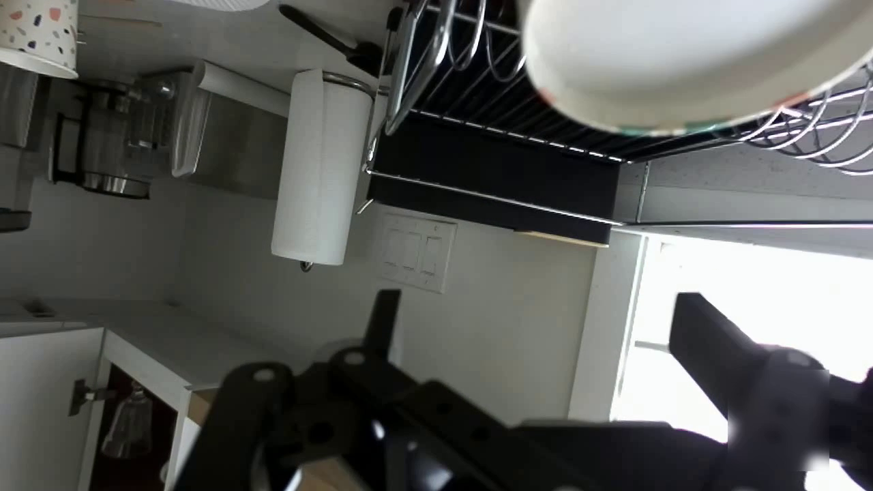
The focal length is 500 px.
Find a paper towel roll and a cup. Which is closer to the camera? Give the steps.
Paper towel roll: pixel (320, 171), depth ≈ 76.3 cm
Cup: pixel (38, 35), depth ≈ 52.5 cm
Depths: 52.5 < 76.3
Answer: cup
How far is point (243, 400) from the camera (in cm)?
9.8
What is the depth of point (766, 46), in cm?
10.4
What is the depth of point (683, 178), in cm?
61.8
